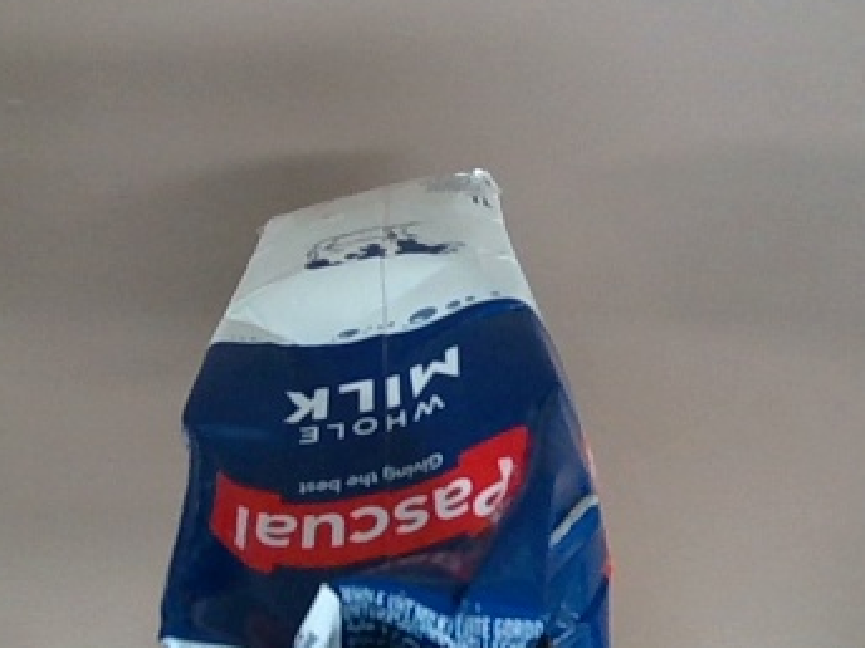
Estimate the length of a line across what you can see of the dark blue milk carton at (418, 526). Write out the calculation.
Actual size ≈ 6.3 cm
Endpoints: (166, 591), (592, 482)
Size in pixels = √((592 − 166)² + (591 − 482)²) = 440 px
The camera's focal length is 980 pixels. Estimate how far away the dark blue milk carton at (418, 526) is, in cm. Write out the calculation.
Depth = focal length × actual size / size in pixels = 980 × 6.3 / 440 = 14.0 cm
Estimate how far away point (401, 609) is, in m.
0.124
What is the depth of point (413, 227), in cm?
20.2
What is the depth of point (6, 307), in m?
0.510
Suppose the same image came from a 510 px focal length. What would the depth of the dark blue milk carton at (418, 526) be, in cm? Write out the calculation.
Depth = focal length × actual size / size in pixels = 510 × 6.3 / 440 = 7.3 cm
